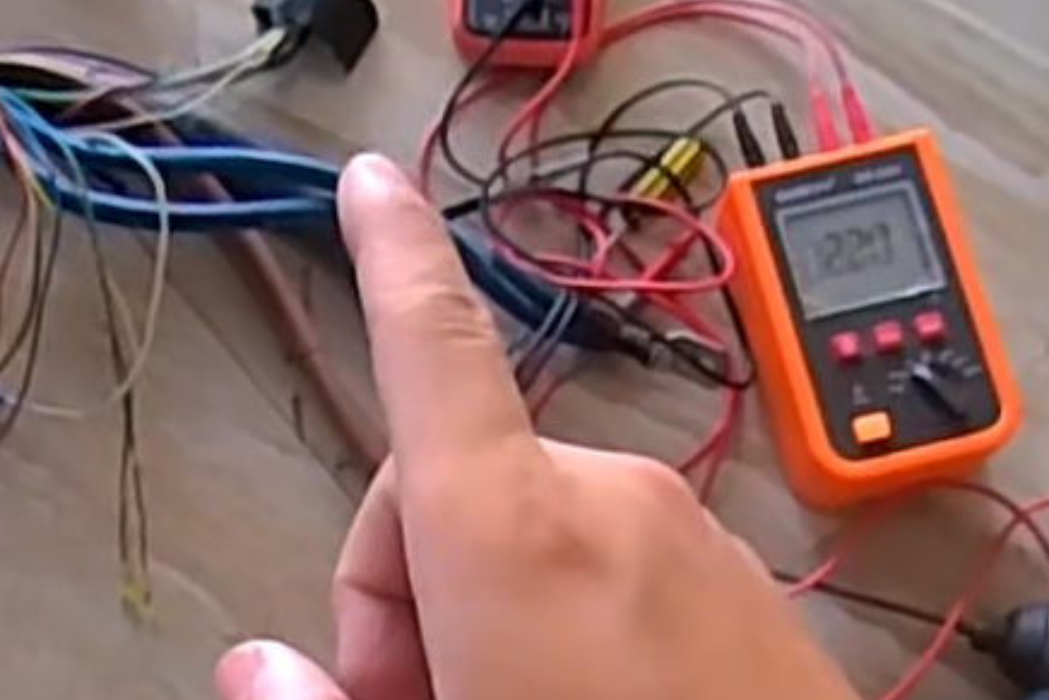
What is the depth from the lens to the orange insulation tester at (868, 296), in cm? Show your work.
Opposite edges: (820, 151), (915, 489)
Physical span across the line of sight ≈ 16.8 cm
Span in the image = √((915 - 820)² + (489 - 151)²) = 351 px
Focal length ≈ 1660 px
Depth = focal length · physical span / span in the image = 1660 · 16.8 / 351 = 79.5 cm
